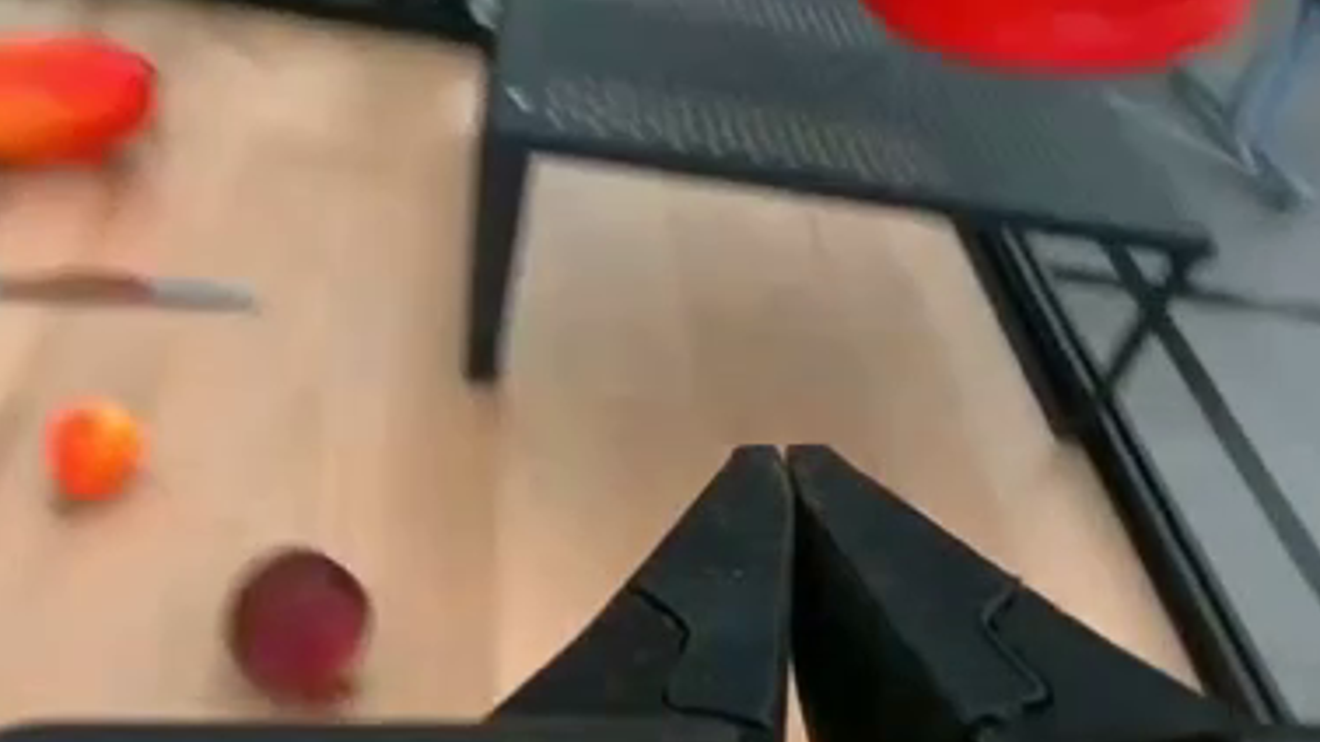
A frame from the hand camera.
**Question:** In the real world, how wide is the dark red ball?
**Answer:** 4.2 cm

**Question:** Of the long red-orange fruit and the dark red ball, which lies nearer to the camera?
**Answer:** The dark red ball

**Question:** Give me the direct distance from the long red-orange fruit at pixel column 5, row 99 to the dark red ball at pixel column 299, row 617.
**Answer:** 31.2 cm

